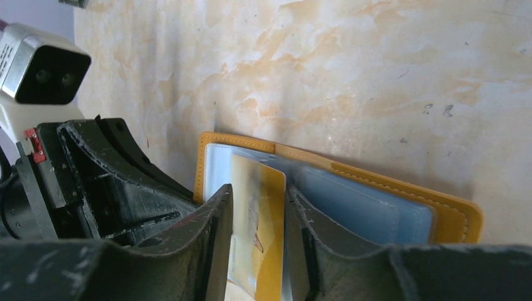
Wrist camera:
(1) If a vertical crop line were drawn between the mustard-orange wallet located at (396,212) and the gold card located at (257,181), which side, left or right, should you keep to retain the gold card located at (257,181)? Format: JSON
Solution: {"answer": "left"}
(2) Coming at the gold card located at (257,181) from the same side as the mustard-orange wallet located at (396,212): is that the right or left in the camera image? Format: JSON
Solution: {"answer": "right"}
